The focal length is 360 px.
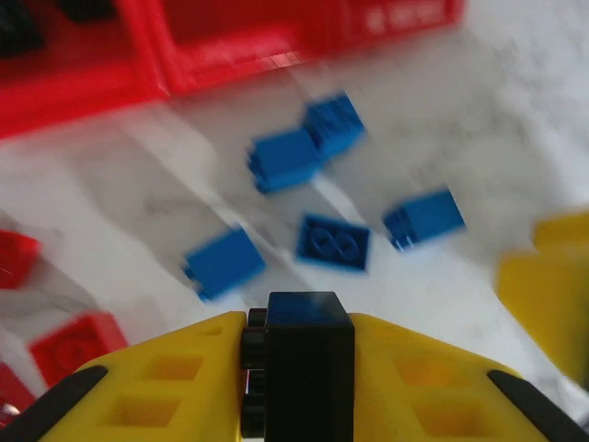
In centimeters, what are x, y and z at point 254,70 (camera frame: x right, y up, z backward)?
(-2.7, 10.4, -25.0)

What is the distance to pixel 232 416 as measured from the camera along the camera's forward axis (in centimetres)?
7.9

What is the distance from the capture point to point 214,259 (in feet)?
0.69

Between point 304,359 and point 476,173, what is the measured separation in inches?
10.73

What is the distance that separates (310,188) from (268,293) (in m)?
0.08

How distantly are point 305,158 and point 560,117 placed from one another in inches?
10.17

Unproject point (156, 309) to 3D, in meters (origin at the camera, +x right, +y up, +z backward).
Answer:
(-0.087, -0.058, -0.228)

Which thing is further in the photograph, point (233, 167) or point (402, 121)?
point (402, 121)

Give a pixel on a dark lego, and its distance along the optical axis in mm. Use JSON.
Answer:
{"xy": [296, 355], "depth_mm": 76}

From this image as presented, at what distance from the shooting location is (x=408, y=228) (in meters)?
0.24

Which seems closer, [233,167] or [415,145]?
[233,167]

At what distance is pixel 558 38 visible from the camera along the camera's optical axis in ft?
1.15

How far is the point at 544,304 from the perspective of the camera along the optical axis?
0.10 meters

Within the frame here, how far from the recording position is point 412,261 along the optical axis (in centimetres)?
26.6

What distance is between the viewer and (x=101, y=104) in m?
0.22

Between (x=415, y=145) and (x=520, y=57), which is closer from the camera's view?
(x=415, y=145)

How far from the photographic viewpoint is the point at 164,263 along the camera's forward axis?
236mm

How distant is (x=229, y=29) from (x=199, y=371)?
284mm
